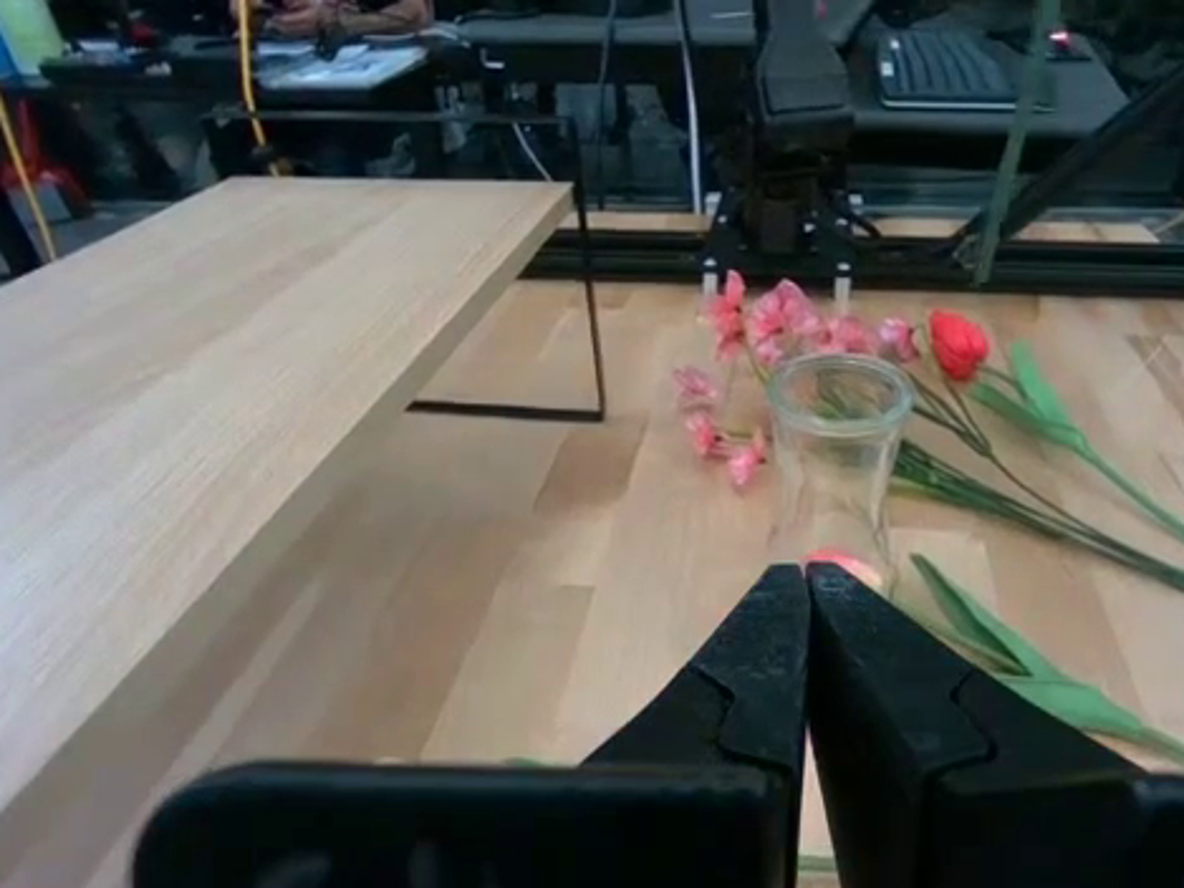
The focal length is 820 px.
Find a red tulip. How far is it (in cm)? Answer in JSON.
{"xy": [958, 331], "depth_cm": 53.7}
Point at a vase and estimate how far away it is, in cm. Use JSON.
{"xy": [839, 394], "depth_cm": 26.8}
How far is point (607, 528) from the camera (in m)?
0.427
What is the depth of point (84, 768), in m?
0.150
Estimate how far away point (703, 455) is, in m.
0.477
